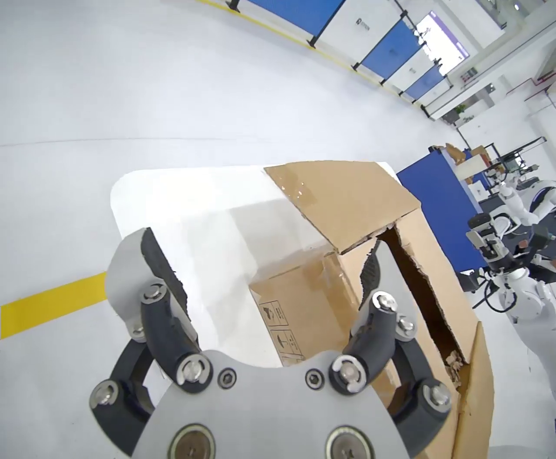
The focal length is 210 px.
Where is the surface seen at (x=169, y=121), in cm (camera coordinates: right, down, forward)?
(-56.7, -62.7, 113.9)

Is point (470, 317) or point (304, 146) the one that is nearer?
point (470, 317)

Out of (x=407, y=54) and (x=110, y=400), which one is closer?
(x=110, y=400)

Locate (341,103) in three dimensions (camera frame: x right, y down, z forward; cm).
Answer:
(96.6, -175.6, 273.7)

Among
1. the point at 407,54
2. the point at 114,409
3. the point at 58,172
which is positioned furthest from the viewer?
the point at 407,54

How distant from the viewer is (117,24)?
3.838ft

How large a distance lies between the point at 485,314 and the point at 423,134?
491.8cm

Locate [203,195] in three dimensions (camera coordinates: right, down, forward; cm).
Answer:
(-10.1, -5.8, 31.6)

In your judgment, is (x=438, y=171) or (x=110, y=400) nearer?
(x=110, y=400)

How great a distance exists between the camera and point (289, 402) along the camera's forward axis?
0.063 meters

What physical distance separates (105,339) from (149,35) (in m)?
1.814

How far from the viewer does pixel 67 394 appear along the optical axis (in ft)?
1.860

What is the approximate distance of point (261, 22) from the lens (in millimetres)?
2341

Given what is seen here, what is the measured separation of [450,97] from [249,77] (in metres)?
7.177

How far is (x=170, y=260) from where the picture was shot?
254mm

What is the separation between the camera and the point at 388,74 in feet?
14.438

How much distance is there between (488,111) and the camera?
5.265m

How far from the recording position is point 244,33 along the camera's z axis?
1.995 metres

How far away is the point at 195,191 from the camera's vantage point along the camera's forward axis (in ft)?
1.020

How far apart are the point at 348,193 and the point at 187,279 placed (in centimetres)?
22.7

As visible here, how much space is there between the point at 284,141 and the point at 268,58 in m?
1.129

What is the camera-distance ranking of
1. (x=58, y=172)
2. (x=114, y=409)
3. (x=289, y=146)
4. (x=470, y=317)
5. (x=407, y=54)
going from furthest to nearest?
1. (x=407, y=54)
2. (x=289, y=146)
3. (x=58, y=172)
4. (x=470, y=317)
5. (x=114, y=409)

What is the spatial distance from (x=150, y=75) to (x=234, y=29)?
133.9 centimetres
